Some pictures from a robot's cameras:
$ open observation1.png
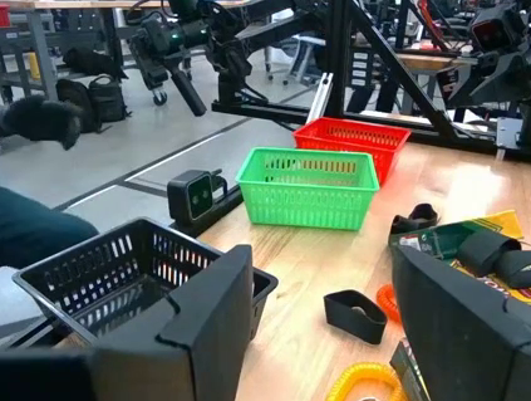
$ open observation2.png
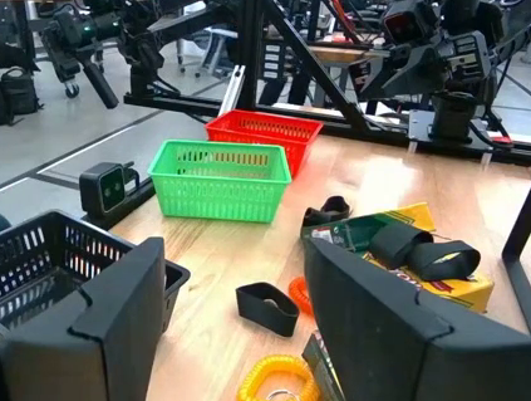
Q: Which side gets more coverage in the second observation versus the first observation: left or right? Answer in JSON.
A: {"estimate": "right"}
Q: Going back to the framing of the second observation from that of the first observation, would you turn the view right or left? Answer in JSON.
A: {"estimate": "right"}
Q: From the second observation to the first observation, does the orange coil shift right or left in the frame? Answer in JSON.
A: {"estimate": "right"}
